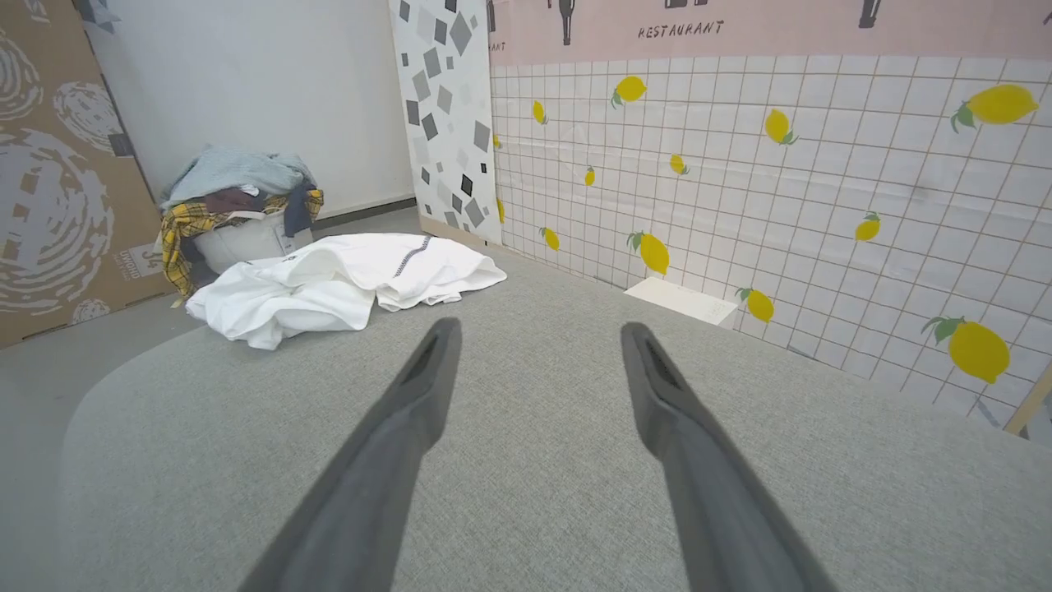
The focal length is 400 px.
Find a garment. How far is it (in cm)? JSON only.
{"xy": [338, 284], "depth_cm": 43.6}
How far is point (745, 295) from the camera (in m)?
0.855
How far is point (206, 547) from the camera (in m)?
0.230
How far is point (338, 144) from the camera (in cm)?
178.0
